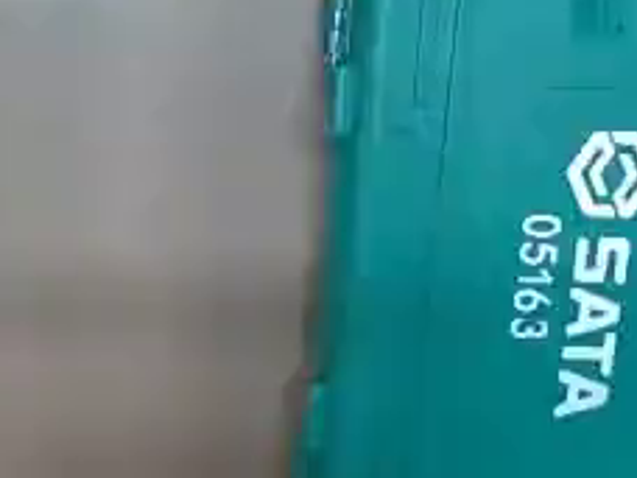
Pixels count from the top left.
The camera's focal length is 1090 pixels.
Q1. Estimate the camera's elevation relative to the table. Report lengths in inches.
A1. 23.3 in

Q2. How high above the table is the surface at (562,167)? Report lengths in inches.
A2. 3.0 in

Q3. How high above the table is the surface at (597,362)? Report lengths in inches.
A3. 3.0 in

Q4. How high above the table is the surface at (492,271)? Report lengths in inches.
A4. 2.9 in

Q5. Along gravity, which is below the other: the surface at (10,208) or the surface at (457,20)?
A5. the surface at (10,208)

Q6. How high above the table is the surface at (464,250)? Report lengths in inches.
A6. 2.9 in

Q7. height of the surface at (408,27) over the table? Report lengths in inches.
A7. 2.9 in

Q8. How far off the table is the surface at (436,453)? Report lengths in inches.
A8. 3.0 in

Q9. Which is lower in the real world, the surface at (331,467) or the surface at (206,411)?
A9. the surface at (206,411)

